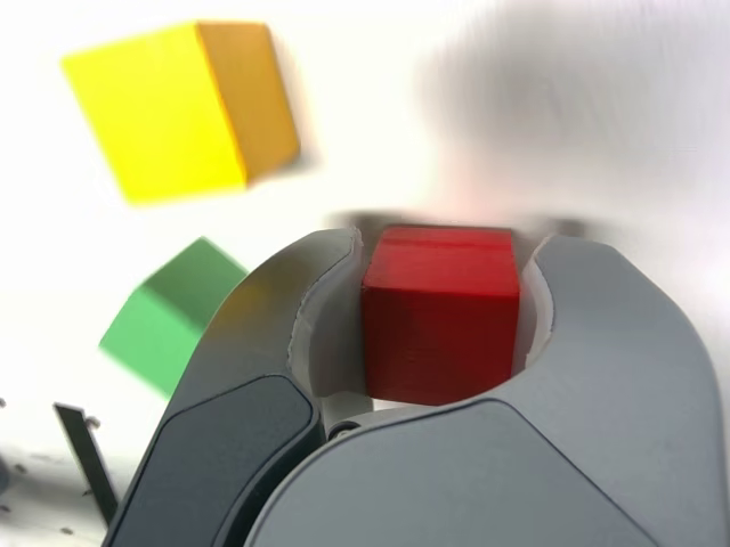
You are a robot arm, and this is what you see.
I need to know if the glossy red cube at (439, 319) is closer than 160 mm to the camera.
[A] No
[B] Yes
[B]
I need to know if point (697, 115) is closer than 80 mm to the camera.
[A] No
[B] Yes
[A]
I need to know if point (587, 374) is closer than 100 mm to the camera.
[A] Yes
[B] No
[A]
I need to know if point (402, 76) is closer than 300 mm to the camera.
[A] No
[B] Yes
[B]
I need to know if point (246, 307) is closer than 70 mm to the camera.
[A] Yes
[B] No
[B]
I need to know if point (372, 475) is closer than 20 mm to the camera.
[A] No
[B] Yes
[A]
